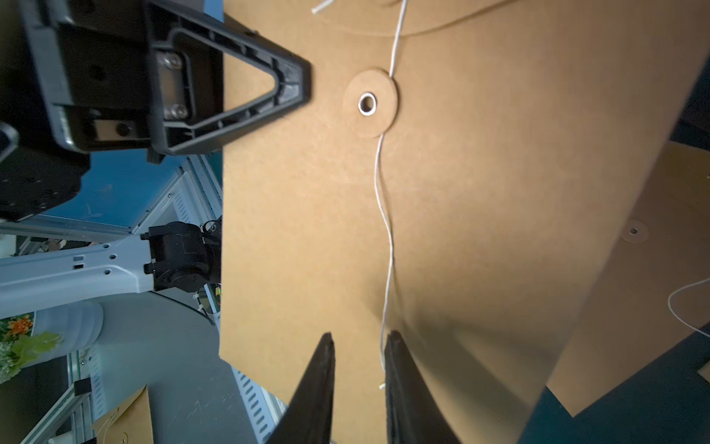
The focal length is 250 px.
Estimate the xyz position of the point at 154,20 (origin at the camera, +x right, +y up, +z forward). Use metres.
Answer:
(-0.088, 0.076, 0.108)

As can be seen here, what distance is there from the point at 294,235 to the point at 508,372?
4.07 inches

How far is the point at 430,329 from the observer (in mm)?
103

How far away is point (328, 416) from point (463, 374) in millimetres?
55

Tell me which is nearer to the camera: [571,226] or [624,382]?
[571,226]

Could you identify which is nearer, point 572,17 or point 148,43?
point 572,17

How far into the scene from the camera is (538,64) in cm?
7.1

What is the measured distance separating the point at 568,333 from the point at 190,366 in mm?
598

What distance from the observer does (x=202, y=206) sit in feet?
1.853

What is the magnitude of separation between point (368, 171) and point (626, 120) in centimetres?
7.6

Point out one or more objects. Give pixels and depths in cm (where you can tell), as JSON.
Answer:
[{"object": "round paper disc", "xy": [370, 103], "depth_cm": 9.5}, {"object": "white string", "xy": [391, 252]}]

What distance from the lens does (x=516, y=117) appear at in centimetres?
7.6

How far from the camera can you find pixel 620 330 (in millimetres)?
253

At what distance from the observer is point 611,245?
0.233 ft

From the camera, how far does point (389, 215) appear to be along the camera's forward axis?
102 millimetres

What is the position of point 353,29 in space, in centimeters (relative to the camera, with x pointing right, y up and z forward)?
(-0.1, 6.1, 9.3)

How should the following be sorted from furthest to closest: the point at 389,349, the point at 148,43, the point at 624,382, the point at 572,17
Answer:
the point at 624,382
the point at 148,43
the point at 389,349
the point at 572,17

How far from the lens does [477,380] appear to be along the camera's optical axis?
0.098 meters
